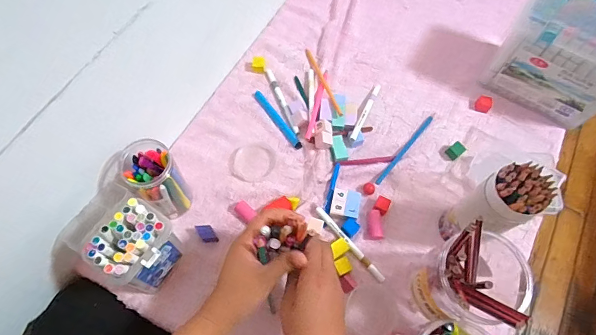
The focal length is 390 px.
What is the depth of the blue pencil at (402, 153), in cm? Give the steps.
Edge pixels: (432, 115), (375, 184)
Actual span parallel to the image plane ~ 14.1 cm
Span in pixels = sqrt((432 - 375)**2 + (184 - 115)**2) = 89 px
Depth = focal length * actual span / span in pixels = 390 * 14.1 / 89 = 61.8 cm
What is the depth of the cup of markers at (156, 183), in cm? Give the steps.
Edge pixels: (134, 141), (175, 218)
Actual span parallel to the image plane ~ 11.5 cm
Span in pixels = sqrt((175 - 134)**2 + (218 - 141)**2) = 87 px
Depth = focal length * actual span / span in pixels = 390 * 11.5 / 87 = 51.6 cm
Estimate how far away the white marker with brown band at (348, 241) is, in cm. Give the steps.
Edge pixels: (315, 207), (383, 281)
Actual span parallel to the image plane ~ 14.1 cm
Span in pixels = sqrt((383 - 315)**2 + (281 - 207)**2) = 100 px
Depth = focal length * actual span / span in pixels = 390 * 14.1 / 100 = 55.0 cm
